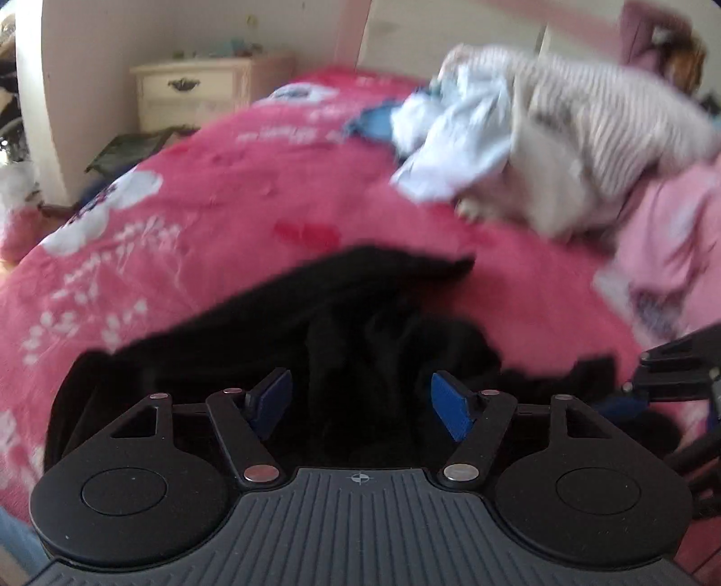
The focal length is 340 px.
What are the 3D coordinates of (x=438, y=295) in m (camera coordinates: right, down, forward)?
(0.073, 0.000, 0.316)

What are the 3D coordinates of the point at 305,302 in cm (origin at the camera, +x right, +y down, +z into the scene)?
(-3.8, 0.4, 23.1)

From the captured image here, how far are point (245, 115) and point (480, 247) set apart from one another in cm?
52.1

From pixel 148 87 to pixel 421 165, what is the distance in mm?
1141

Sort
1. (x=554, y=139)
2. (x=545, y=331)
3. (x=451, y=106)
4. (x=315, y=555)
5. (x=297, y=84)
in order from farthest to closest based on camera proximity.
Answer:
(x=297, y=84) > (x=451, y=106) > (x=554, y=139) > (x=545, y=331) > (x=315, y=555)

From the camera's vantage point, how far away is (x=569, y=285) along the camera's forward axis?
1.272 feet

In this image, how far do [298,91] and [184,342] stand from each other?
81.9cm

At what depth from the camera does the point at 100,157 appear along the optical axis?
0.798 metres

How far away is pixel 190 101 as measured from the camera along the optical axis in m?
0.920

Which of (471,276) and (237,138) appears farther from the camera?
(237,138)

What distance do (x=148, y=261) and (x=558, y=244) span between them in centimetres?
51.3

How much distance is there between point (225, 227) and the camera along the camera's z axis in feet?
1.074

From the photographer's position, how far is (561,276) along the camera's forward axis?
401 mm

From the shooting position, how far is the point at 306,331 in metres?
0.212

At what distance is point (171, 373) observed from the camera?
0.177 meters

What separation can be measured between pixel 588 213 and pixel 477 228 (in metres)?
0.169

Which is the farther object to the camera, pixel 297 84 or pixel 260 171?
pixel 297 84

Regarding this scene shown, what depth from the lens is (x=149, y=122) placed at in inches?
38.74

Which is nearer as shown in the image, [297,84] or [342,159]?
[342,159]

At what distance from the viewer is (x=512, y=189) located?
401 mm

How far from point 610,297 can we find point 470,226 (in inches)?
9.48

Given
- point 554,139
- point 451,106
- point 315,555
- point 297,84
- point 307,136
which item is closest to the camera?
point 315,555

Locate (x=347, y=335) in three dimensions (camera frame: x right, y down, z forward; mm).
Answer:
(-9, 25, 214)
